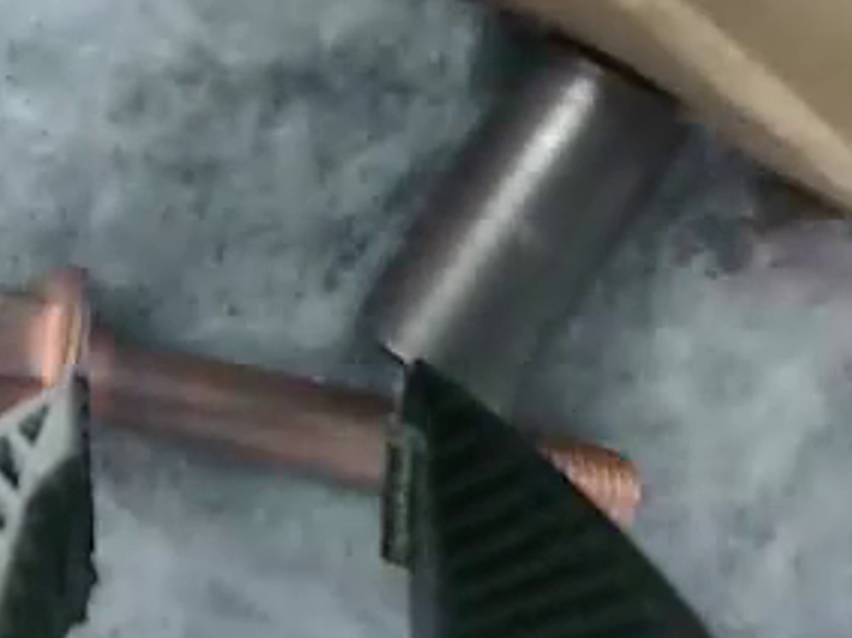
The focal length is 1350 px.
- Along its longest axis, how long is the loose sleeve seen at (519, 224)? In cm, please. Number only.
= 3.2
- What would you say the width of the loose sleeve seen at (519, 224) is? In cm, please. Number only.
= 1.7
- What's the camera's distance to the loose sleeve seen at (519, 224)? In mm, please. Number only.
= 127
